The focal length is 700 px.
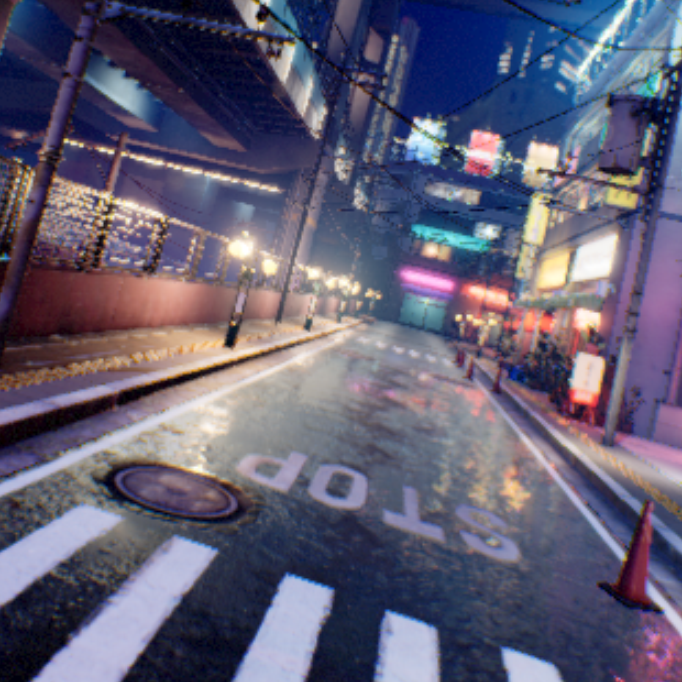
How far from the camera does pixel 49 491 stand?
211 inches

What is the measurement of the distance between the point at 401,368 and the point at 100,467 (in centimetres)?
1712

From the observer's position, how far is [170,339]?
44.3ft

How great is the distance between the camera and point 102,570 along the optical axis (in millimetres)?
4444

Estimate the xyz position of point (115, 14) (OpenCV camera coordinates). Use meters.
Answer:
(-2.53, -3.65, 7.18)

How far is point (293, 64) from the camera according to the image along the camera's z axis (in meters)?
28.5

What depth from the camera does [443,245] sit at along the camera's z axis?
69.8m

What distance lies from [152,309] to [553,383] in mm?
16202

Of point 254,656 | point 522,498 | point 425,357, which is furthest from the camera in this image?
point 425,357

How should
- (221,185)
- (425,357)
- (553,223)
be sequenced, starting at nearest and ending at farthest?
(425,357) → (553,223) → (221,185)

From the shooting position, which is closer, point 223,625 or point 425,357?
point 223,625

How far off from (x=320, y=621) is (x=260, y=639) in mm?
521

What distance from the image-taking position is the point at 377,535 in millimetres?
6508

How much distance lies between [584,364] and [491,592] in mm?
13377

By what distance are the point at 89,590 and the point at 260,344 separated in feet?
42.1

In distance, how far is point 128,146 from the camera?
1569 inches

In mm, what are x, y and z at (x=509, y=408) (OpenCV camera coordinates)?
(4354, 1536, 19529)

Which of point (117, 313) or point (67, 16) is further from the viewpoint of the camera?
point (67, 16)

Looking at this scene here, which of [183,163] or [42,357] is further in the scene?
[183,163]

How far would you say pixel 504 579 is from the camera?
6353mm

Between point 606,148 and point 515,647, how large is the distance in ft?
40.2

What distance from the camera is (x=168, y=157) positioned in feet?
130

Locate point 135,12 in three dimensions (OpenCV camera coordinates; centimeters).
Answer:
(-229, -366, 716)
